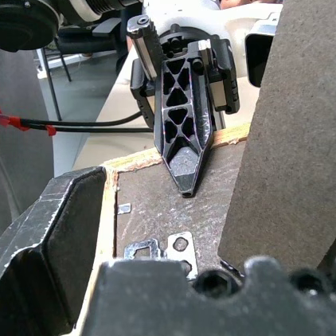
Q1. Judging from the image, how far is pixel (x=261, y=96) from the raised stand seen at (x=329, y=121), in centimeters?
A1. 1.8 cm

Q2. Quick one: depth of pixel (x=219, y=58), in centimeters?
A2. 16.8 cm

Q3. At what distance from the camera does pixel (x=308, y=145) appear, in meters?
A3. 0.074 m

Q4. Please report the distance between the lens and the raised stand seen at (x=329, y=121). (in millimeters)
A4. 73 mm

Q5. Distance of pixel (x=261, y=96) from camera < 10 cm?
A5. yep

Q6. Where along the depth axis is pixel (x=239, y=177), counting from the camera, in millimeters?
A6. 90 mm

